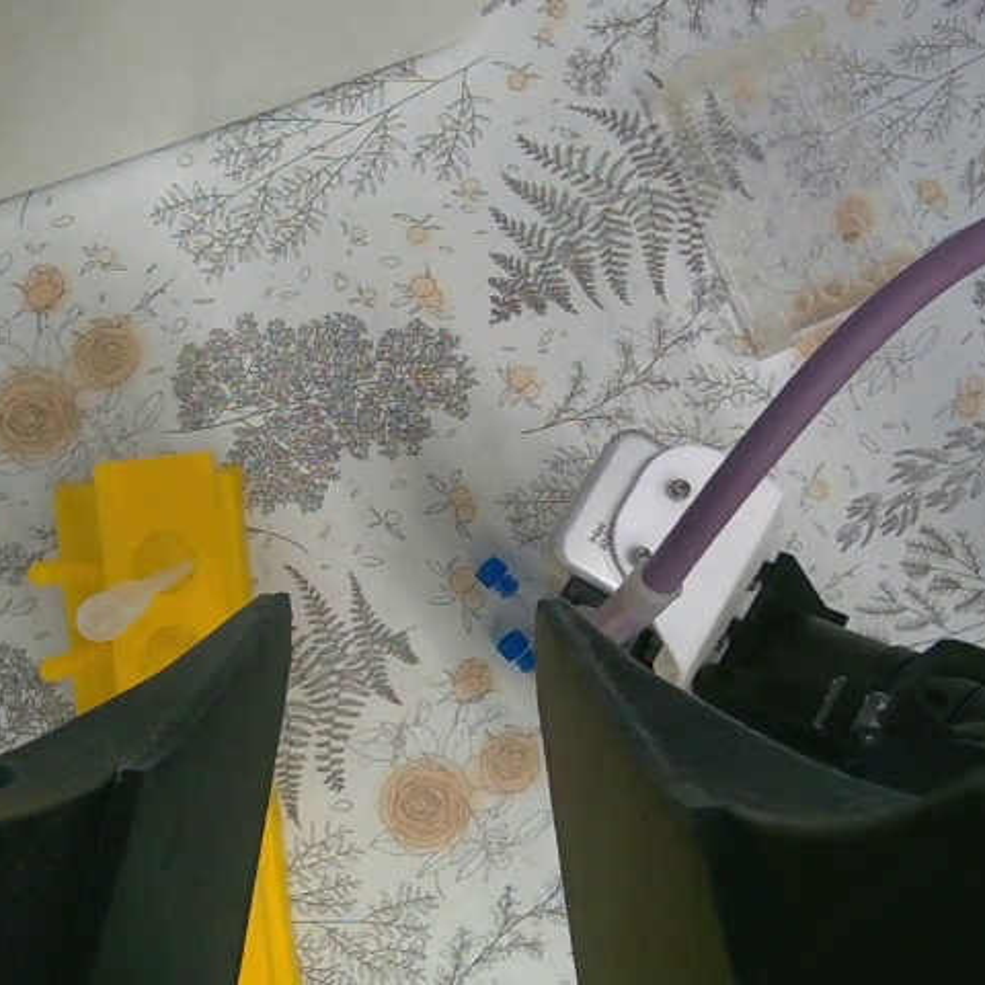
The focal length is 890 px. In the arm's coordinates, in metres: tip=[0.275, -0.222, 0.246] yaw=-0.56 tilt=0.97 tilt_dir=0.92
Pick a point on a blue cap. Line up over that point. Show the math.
Blue cap: pixel (497, 579)
Spot straight below the gripper: (351, 594)
Offset right in the image ≈ 0.063 m
Offset up in the image ≈ 0.007 m
Image right, in the arm's axes = (cos(yaw), sin(yaw)) = (cos(-0.56), sin(-0.56)) = (0.847, -0.531)
Image up, in the arm's axes = (-sin(yaw), cos(yaw)) = (0.531, 0.847)
Move = offset right * image right + offset up * image up = 0.063 * (0.847, -0.531) + 0.007 * (0.531, 0.847) = (0.057, -0.028) m
Goal = tip + move = (0.275, -0.222) + (0.057, -0.028) = (0.332, -0.250) m
Length of the move = sqrt(0.057^2 + (-0.028)^2) = 0.064 m
Already lined up (within 0.02 m)? 0.064 >= 0.02, so no
